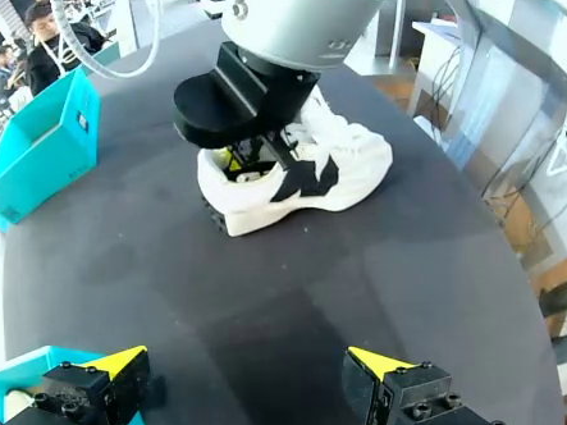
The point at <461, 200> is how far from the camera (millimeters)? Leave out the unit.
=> 402
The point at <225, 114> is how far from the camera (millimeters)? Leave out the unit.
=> 202
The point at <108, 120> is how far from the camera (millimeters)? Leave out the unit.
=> 573
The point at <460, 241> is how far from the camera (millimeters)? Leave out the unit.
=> 364
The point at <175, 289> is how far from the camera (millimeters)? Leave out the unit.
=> 342
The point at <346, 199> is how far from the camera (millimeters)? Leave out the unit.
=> 381
